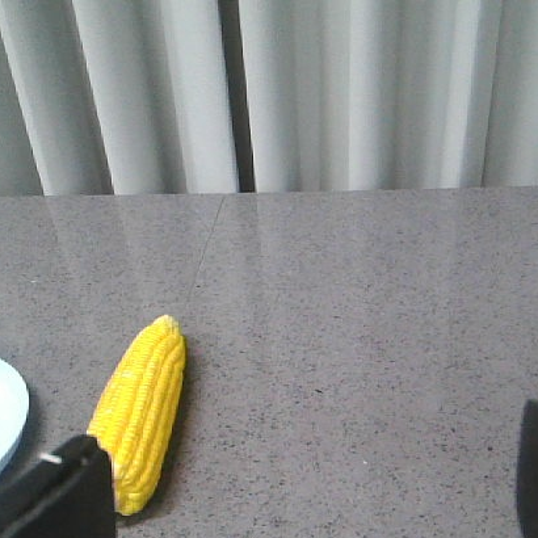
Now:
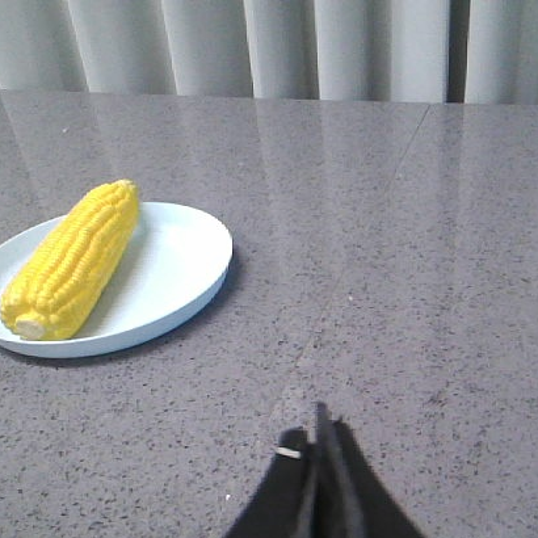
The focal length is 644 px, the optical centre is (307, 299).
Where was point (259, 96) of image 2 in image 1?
[49, 193]
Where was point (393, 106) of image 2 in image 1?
[188, 200]
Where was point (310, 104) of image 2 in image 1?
[104, 200]
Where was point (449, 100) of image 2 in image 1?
[242, 189]
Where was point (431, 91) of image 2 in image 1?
[223, 179]
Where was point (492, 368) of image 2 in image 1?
[294, 495]
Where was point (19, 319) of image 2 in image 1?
out of view
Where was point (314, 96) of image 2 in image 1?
[108, 190]
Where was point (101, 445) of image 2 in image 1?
out of view
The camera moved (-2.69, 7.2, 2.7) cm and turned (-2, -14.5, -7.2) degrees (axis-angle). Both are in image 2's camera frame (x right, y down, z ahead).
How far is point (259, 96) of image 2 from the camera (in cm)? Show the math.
Match in image 1: (49, 193)
Lens distortion: small
Without the rotation = (49, 193) rotated by (2, 14.5, 7.2) degrees = (238, 157)
Parallax in y = 157 − 96 = 61 px
Pixels from centre = 157 − 299 = -142 px
Depth = (focal length × move down − pixels from centre × move ahead) ÷ parallax = (644 × 7.2 − (-142) × 2.7) ÷ 61 = (4636.8 − (-383.4)) ÷ 61 = 5020.2 ÷ 61 = 82.3 cm
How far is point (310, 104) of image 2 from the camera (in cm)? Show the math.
Match in image 1: (104, 200)
Lens distortion: small
Without the rotation = (104, 200) rotated by (2, 14.5, 7.2) degrees = (287, 168)
Parallax in y = 168 − 104 = 64 px
Pixels from centre = 168 − 299 = -131 px
Depth = (focal length × move down − pixels from centre × move ahead) ÷ parallax = (644 × 7.2 − (-131) × 2.7) ÷ 64 = (4636.8 − (-353.7)) ÷ 64 = 4990.5 ÷ 64 = 78.0 cm
